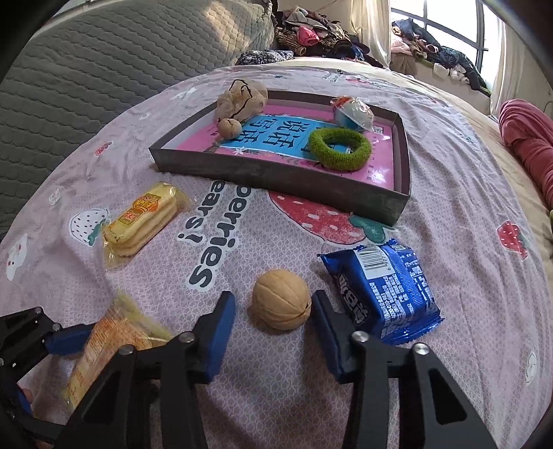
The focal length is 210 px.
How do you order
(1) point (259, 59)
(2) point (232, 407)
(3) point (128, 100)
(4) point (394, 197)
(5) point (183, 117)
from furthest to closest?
(1) point (259, 59), (3) point (128, 100), (5) point (183, 117), (4) point (394, 197), (2) point (232, 407)

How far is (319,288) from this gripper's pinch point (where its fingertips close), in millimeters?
28

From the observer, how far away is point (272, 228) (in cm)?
16.8

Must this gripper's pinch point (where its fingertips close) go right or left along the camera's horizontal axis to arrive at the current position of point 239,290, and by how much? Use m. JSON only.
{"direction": "left", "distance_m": 0.023}

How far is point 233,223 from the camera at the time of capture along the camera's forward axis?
0.576 feet

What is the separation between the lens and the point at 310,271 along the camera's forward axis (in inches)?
5.48

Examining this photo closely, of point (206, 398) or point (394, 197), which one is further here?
point (394, 197)

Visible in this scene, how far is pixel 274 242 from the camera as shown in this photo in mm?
158

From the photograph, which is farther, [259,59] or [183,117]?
[259,59]

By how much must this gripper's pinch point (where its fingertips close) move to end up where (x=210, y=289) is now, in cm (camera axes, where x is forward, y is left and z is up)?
(0.4, 4.3, 0.5)

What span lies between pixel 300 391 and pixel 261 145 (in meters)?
0.253

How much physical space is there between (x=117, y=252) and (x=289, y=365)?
158mm

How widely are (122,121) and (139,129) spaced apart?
0.150m

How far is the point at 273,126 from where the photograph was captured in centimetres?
27.8

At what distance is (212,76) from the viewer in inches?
22.13

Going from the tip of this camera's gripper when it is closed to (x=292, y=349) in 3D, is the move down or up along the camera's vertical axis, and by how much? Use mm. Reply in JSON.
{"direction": "down", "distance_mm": 22}

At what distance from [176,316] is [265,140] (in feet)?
0.749

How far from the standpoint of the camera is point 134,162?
0.259m

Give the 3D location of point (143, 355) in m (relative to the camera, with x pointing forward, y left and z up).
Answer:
(0.063, 0.052, -0.045)

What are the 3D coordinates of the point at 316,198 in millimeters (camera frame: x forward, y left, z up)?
(183, -37, 38)

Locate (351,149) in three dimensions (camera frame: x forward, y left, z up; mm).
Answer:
(231, -94, 113)

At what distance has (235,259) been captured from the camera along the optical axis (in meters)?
0.149

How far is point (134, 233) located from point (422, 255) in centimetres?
23.3

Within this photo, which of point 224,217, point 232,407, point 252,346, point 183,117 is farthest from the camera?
point 183,117

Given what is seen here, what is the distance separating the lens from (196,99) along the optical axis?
413 millimetres

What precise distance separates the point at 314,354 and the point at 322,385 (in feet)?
0.063

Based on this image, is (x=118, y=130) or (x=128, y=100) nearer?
(x=118, y=130)
